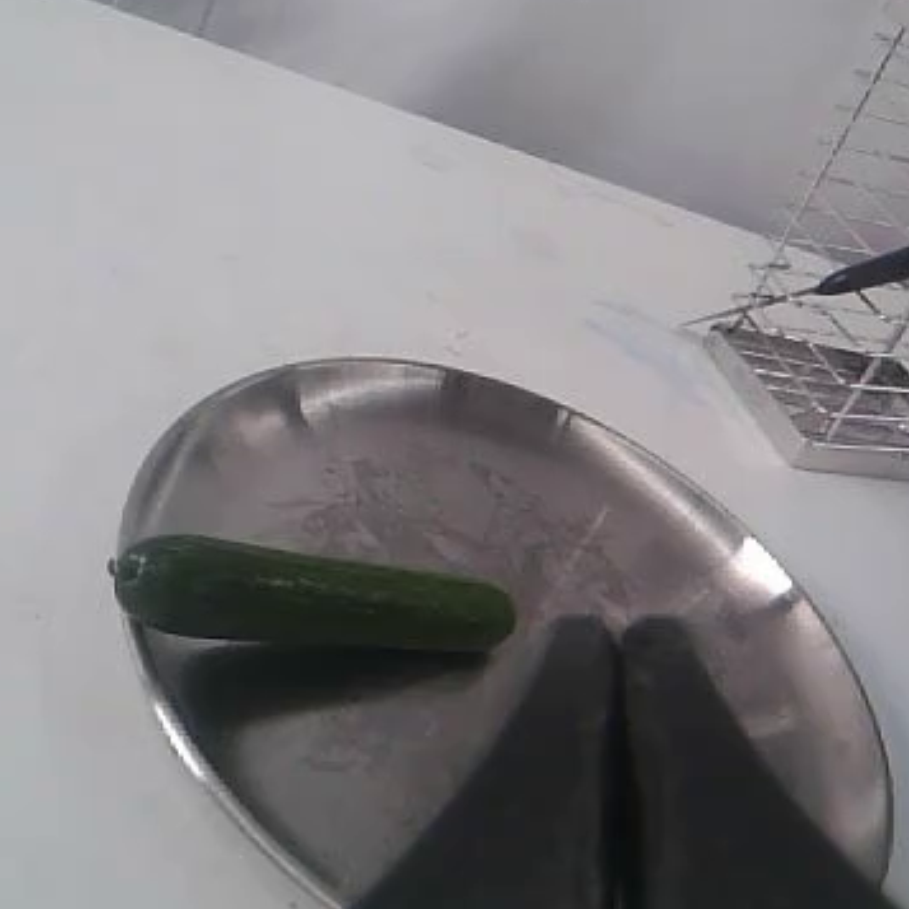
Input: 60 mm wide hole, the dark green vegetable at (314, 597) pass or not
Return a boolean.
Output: True
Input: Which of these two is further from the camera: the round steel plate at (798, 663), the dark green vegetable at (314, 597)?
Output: round steel plate
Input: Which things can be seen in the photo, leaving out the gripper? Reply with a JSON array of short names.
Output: ["cucumber", "metal plate", "wire rack", "dark-handled tool with a thin metal tip", "white table"]
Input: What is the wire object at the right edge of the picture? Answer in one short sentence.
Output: It is a metal wire rack.
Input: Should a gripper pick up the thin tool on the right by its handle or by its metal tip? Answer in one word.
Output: Handle
